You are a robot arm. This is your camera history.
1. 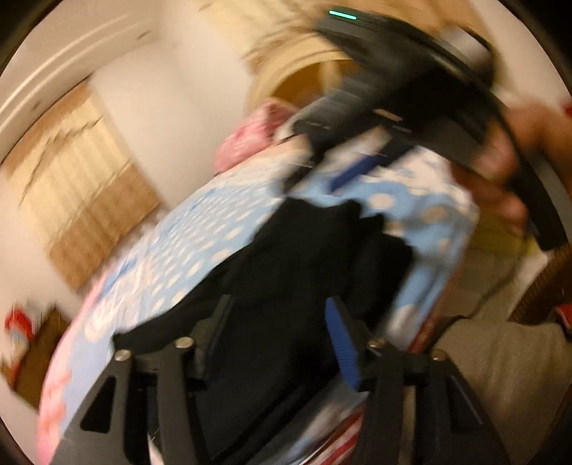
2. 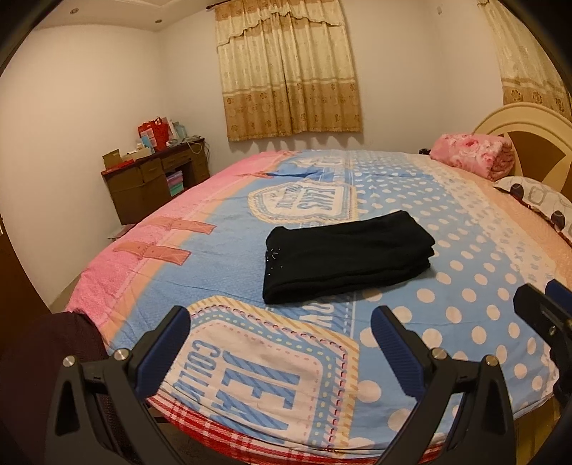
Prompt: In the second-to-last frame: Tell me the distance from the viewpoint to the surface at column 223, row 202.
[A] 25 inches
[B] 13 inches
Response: A

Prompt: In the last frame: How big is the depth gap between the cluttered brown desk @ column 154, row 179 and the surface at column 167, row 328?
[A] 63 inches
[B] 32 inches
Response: A

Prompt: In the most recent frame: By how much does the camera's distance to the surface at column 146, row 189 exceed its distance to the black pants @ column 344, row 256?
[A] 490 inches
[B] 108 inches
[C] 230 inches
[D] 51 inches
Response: D

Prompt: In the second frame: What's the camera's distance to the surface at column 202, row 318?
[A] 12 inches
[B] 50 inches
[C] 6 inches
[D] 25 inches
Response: A

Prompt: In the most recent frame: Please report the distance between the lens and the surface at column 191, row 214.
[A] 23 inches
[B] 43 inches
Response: A

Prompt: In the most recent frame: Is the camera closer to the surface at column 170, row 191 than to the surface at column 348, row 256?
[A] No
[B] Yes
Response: A

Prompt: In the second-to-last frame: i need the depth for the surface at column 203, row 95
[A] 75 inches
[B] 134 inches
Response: A

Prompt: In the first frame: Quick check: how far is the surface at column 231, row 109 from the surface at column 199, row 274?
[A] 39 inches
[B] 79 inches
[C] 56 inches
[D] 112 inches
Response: B

